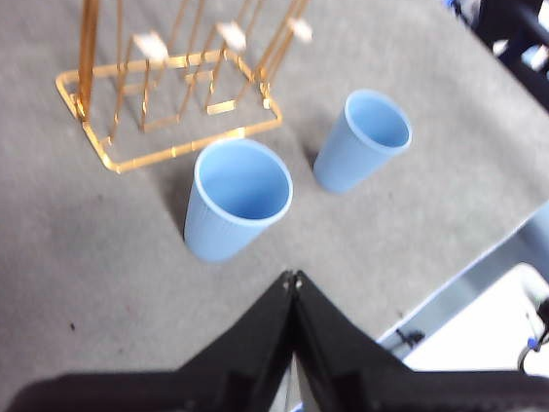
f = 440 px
Estimate depth: pixel (x=94, y=71). (Unit: cm) No need to be exact. Digits only.
Answer: 49
If I'm looking through this camera, how far away is pixel (x=150, y=349) in cm? No need to be exact. Digits only.
Answer: 37
From this vantage point, how far off is pixel (x=504, y=296) in cm? No need to be exact. Digits only.
Answer: 55
Is pixel (x=463, y=218) farther from the camera than pixel (x=161, y=129)?
Answer: yes
Quick check: how far is pixel (x=94, y=71) from pixel (x=249, y=287) in cm? No need to be exact. Digits only.
Answer: 29
Let me know the depth of pixel (x=311, y=355). (Unit: cm) No need to be exact. Digits only.
Answer: 9
